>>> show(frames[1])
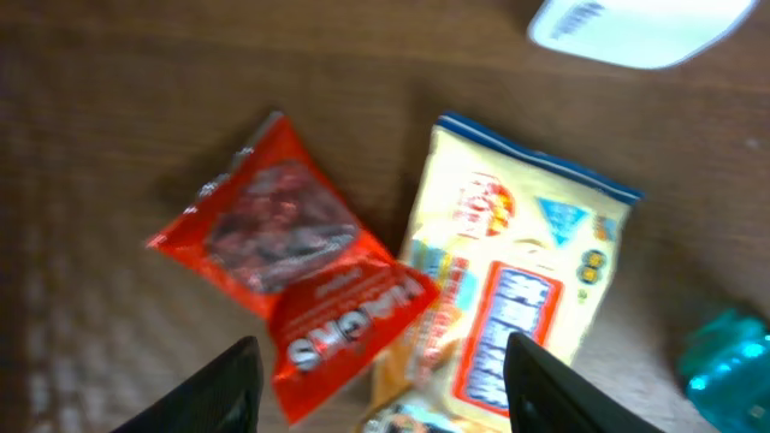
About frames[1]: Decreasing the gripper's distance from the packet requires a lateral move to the left.
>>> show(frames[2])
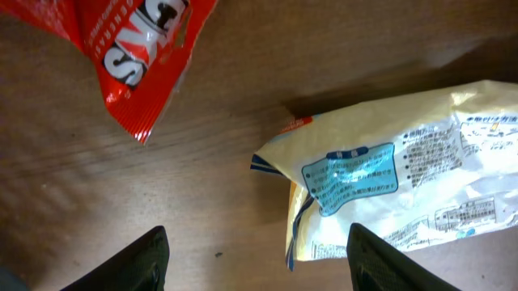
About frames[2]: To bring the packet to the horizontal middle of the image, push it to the left.
